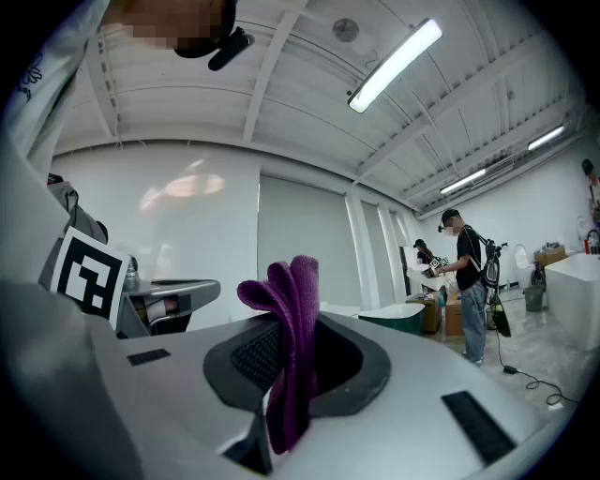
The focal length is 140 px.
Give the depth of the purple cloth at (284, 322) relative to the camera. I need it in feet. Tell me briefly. Somewhere near 0.3 ft.
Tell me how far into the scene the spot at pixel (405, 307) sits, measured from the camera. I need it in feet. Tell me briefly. 5.0 ft from the camera.
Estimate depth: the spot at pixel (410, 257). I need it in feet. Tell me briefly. The depth is 9.7 ft.
